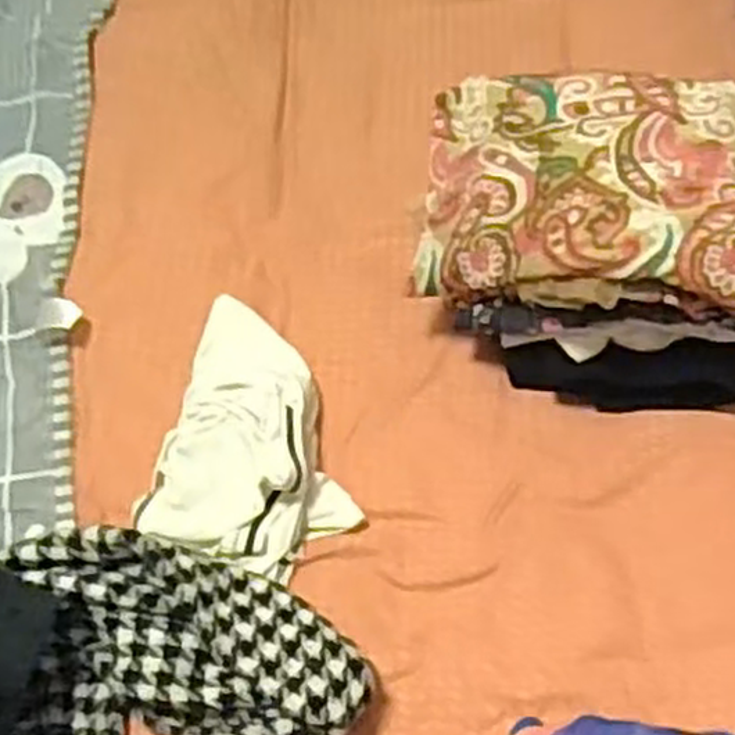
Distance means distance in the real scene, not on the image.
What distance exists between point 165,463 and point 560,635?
36.6 centimetres

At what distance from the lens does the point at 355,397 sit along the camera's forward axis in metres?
0.99

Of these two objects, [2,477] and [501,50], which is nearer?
[2,477]

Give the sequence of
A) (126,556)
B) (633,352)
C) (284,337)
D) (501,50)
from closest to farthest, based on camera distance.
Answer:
(126,556)
(633,352)
(284,337)
(501,50)

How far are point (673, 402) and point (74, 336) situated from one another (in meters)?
0.57

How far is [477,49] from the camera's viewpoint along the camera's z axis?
4.139 feet

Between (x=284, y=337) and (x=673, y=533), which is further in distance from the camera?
(x=284, y=337)

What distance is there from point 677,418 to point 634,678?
0.789 feet

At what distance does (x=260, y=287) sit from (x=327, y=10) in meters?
0.42

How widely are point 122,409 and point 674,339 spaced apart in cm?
51.1

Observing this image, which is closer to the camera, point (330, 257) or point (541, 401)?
point (541, 401)

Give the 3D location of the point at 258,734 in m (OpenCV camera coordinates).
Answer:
(-0.083, 0.280, 0.788)

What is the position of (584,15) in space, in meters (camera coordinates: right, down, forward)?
(0.263, -0.417, 1.281)

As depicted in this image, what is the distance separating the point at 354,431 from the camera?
975mm

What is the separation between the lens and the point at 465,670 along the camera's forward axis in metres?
0.82

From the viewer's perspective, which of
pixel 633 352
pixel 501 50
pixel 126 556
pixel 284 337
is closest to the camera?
pixel 126 556

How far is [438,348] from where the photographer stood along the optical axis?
1.01 metres

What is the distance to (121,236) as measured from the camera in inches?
44.72

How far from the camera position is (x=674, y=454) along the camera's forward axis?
89.5 centimetres

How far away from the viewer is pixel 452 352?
3.304 feet

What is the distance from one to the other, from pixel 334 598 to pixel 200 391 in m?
0.22

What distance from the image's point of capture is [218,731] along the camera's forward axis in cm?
80.1

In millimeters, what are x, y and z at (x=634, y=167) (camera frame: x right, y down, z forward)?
(225, -167, 877)
